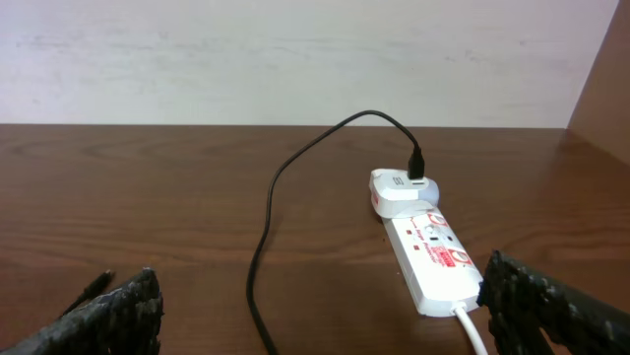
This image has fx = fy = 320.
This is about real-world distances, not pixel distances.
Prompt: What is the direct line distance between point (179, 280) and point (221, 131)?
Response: 34.4 cm

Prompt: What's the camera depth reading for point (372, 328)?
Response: 26.1 cm

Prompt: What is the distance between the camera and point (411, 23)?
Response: 53.0 cm

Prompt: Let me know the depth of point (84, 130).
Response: 57.9 cm

